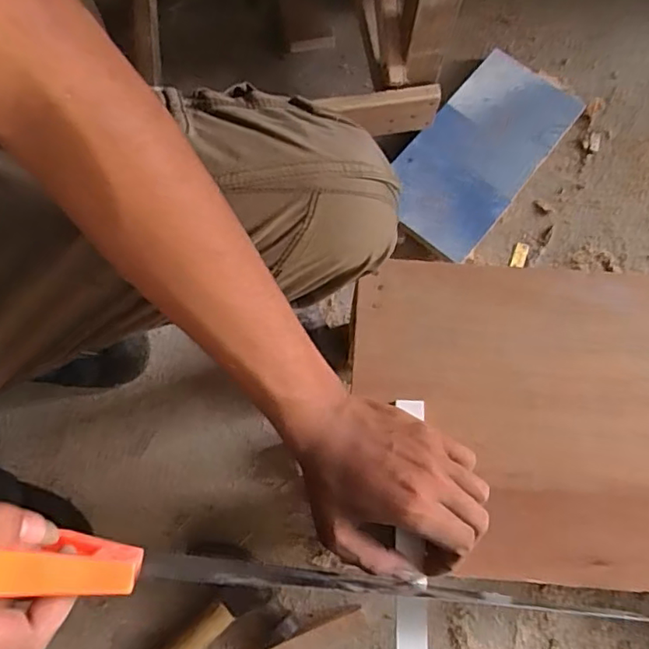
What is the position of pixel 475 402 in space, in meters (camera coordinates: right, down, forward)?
(0.110, 0.057, 0.408)

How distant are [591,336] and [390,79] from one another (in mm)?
344

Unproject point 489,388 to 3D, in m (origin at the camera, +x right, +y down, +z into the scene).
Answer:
(0.120, 0.047, 0.411)

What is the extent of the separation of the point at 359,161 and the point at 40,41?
0.685 feet

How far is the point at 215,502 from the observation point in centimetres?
59.9

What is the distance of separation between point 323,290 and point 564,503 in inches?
8.85

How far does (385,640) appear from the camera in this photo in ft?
1.843

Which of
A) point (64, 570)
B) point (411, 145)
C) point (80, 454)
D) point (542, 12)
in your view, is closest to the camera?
point (64, 570)

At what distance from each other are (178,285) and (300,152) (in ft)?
0.445

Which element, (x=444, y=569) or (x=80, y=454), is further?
(x=80, y=454)

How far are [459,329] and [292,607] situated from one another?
0.342 meters

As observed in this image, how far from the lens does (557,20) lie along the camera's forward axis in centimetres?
75.0

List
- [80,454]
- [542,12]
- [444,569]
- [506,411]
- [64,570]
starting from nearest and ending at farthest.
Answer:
[64,570], [444,569], [506,411], [80,454], [542,12]

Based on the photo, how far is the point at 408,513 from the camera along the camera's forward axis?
1.087ft

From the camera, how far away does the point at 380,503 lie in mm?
337

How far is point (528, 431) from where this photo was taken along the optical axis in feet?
1.320

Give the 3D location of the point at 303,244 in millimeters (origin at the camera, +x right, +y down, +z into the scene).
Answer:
(-14, -53, 372)

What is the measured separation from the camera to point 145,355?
61.8 centimetres

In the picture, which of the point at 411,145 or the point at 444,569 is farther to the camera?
the point at 411,145

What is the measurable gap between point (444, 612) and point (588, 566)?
234mm

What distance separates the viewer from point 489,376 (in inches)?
16.22

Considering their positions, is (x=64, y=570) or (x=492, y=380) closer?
(x=64, y=570)

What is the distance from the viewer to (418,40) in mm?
548
